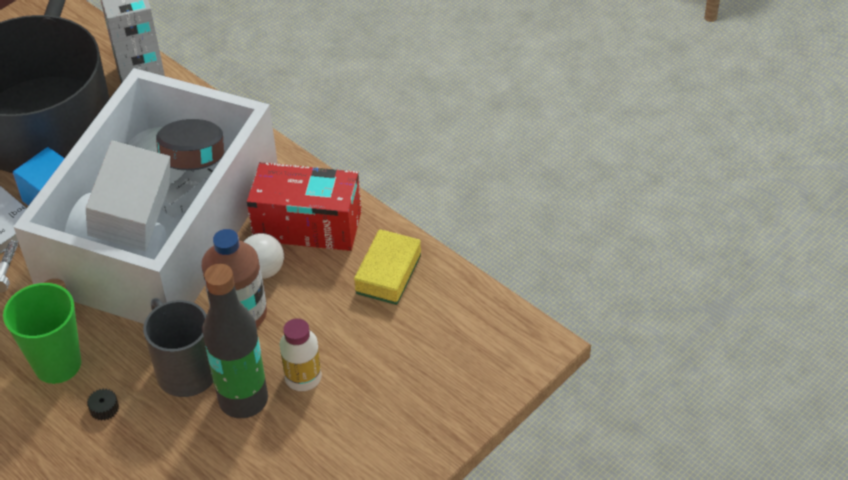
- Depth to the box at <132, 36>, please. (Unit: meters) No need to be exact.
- About 2.0 m
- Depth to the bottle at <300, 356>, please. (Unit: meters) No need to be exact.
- About 1.7 m
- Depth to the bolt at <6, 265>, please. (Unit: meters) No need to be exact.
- About 1.9 m
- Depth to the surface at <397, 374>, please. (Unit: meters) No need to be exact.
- About 1.8 m
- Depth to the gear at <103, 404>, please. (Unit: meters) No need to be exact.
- About 1.8 m
